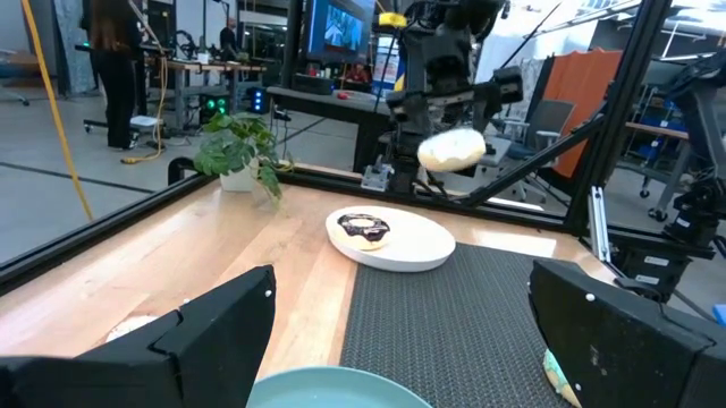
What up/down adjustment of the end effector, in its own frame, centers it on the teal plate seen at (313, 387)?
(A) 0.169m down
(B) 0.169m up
(A) 0.169m down
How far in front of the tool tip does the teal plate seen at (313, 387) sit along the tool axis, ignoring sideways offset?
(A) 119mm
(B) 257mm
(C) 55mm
(A) 119mm
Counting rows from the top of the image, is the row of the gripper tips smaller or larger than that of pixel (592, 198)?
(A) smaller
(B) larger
(B) larger
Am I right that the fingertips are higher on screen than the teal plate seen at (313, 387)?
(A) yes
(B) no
(A) yes
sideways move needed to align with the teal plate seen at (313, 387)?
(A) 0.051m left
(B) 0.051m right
(A) 0.051m left
